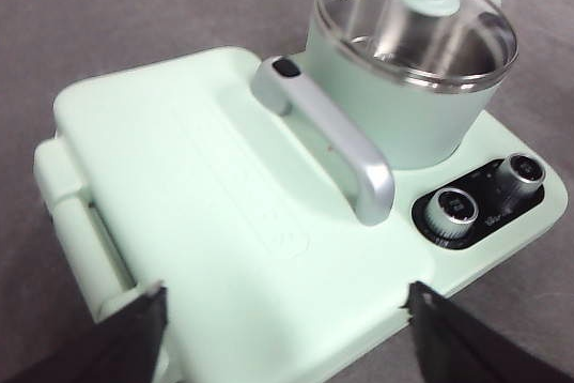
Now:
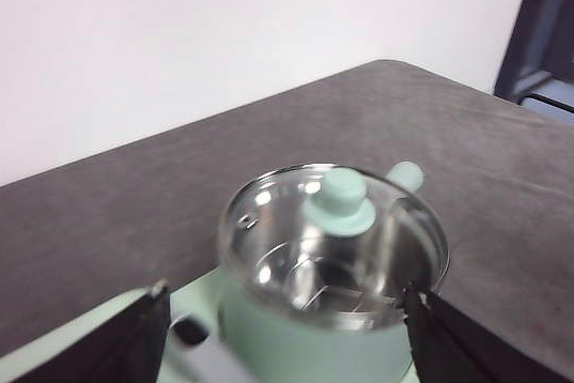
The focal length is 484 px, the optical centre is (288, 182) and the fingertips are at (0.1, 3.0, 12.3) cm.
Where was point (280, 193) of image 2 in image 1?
out of view
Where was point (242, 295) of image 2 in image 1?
[334, 52]
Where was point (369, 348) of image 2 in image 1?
[431, 109]
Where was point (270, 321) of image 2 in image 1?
[356, 72]
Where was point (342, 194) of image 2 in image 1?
out of view
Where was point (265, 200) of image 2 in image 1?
out of view
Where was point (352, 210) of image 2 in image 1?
out of view
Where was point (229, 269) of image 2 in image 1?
[321, 32]
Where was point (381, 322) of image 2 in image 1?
[447, 87]
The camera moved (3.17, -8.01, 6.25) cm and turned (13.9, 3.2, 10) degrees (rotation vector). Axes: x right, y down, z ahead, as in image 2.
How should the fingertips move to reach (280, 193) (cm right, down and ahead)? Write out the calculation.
Match in image 1: out of view, so can't triangulate
Depth ≈ 38.3 cm
Right of the camera = (x - centre x) × depth / focal length = (280 - 288) × 38.3 / 484 = -0.6 cm
Down from the camera = (y - centre y) × depth / focal length = (193 - 182) × 38.3 / 484 = 0.9 cm
Offset = (right, down, depth) - fingertips = (-0.6, 0.9, 38.3) - (0.1, 3.0, 12.3) = (-0.7, -2.1, 26.0) cm
Between the fingers? no
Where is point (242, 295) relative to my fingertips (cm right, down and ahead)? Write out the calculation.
Match in image 1: (334, 52)
Lens distortion: small
Corrected for the turn = (334, 52) rotated by (-13.9, -3.2, -10) degrees = (293, 169)
Parallax in y = 169 - 295 = -126 px
Pixels from centre = 169 - 182 = -13 px
Depth = (focal length × move down - pixels from centre × move ahead) / parallax = (484 × (-8.01) - (-13) × 6.25) / (-126) = (-3876.84 - (-81.25)) / (-126) = -3795.59 / (-126) = 30.1 cm
Right of the camera = (x - centre x) × depth / focal length = (242 - 288) × 30.1 / 484 = -2.9 cm
Down from the camera = (y - centre y) × depth / focal length = (295 - 182) × 30.1 / 484 = 7.0 cm
Offset = (right, down, depth) - fingertips = (-2.9, 7.0, 30.1) - (0.1, 3.0, 12.3) = (-3.0, 4.0, 17.8) cm
Between the fingers? no
